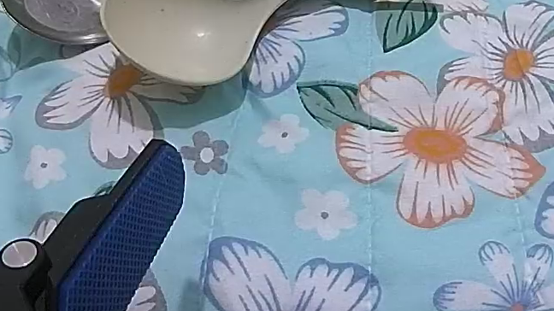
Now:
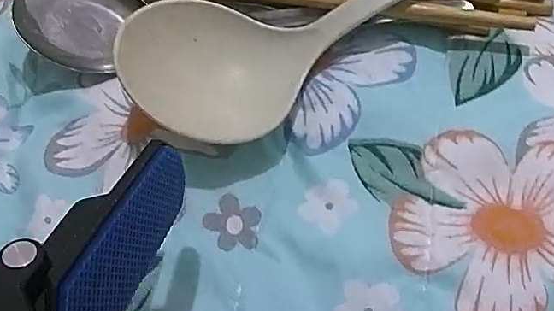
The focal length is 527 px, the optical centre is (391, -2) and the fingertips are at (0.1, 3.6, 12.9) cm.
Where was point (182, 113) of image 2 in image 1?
[157, 66]
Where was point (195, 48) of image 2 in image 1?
[163, 16]
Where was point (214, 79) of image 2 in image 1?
[181, 40]
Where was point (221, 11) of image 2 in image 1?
out of view
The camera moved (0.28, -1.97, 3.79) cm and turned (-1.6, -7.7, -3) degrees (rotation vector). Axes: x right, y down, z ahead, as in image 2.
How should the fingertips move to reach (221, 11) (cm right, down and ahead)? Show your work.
Match in image 1: out of view, so can't triangulate
Estimated depth ≈ 17.6 cm
Right of the camera ≈ -5.9 cm
Down from the camera ≈ 0.5 cm
From the fingertips = (right, down, depth) - fingertips = (-5.9, 0.5, 17.6) - (0.1, 3.6, 12.9) = (-6.0, -3.1, 4.7) cm
Between the fingers? no
